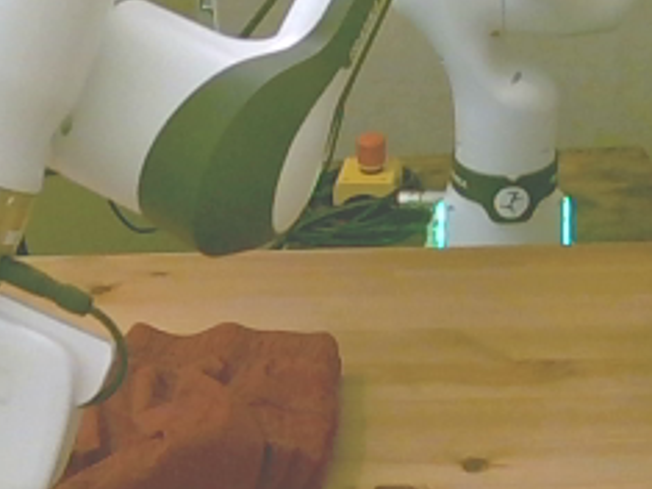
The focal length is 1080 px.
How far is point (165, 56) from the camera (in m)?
0.498
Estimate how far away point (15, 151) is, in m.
0.453
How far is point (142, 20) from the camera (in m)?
0.514
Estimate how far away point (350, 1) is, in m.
0.544
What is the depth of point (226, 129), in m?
0.481
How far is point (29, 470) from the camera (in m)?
0.477
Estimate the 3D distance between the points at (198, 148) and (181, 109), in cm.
2.0
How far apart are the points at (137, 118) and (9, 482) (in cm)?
17.2
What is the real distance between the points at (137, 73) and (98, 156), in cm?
4.3
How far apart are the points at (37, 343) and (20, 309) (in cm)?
2.1
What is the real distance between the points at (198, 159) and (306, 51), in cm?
8.6
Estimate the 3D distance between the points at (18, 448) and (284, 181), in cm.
16.9
